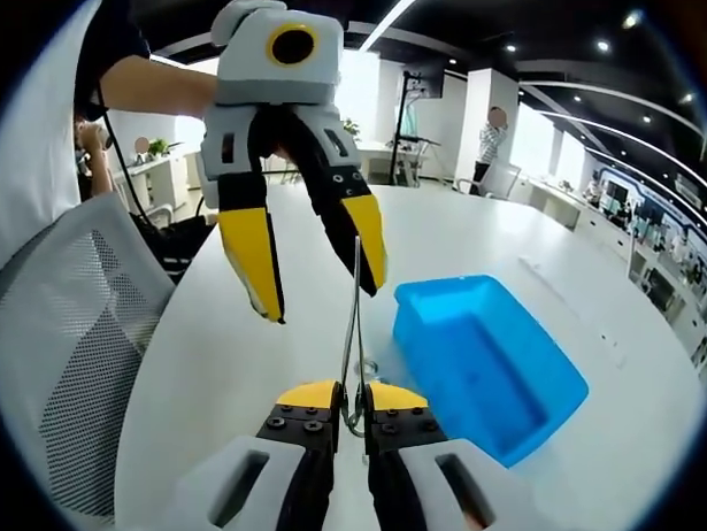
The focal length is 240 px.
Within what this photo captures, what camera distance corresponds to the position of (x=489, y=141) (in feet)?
7.478

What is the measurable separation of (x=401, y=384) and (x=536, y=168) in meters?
5.746

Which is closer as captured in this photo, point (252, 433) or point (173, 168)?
point (252, 433)

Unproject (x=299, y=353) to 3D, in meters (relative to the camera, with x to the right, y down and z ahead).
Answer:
(-0.047, 0.076, 0.198)

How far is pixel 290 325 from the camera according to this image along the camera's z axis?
0.224m

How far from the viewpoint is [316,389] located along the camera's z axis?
9.6cm

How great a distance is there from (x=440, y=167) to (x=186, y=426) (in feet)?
15.869

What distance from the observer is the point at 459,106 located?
3.563 meters

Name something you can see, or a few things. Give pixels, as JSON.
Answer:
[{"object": "slim metal tweezers", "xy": [356, 293]}, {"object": "grey mesh chair", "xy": [54, 360]}]

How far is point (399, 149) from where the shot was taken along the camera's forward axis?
6.948ft

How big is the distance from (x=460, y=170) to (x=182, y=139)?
201.97 inches

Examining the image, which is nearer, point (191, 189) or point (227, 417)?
point (227, 417)

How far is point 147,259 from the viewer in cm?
21.8

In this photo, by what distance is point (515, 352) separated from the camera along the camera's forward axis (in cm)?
18.8

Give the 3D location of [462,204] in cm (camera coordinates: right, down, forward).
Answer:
(32.9, -18.8, 66.6)

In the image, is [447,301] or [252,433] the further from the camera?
[447,301]

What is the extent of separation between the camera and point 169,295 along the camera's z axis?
0.793ft

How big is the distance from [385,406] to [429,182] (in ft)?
14.991
